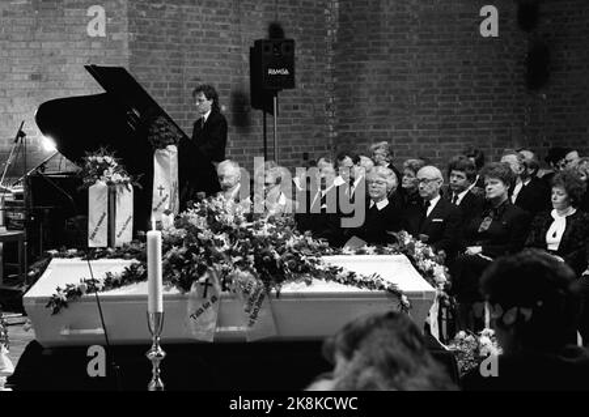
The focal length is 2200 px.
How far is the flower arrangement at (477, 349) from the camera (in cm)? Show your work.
Edges: (452, 353), (495, 334)
Real size across the line of sight ≈ 25.8 cm
Size in pixels = √((495 − 452)² + (353 − 334)²) = 47 px
Depth = focal length × real size ÷ size in pixels = 2200 × 25.8 ÷ 47 = 1207.7 cm
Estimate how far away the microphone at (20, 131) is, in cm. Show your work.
Edges: (24, 120), (16, 143)
Real size across the line of sight ≈ 21.5 cm
Size in pixels = √((24 − 16)² + (143 − 120)²) = 24 px
Depth = focal length × real size ÷ size in pixels = 2200 × 21.5 ÷ 24 = 1970.8 cm
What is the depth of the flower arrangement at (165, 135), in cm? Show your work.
Edges: (148, 137), (182, 137)
Real size across the line of sight ≈ 25.5 cm
Size in pixels = 182 − 148 = 34 px
Depth = focal length × real size ÷ size in pixels = 2200 × 25.5 ÷ 34 = 1650.0 cm
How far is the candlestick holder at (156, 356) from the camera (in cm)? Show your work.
Edges: (156, 312), (156, 391)
Real size across the line of sight ≈ 21.1 cm
Size in pixels = 391 − 312 = 79 px
Depth = focal length × real size ÷ size in pixels = 2200 × 21.1 ÷ 79 = 587.6 cm
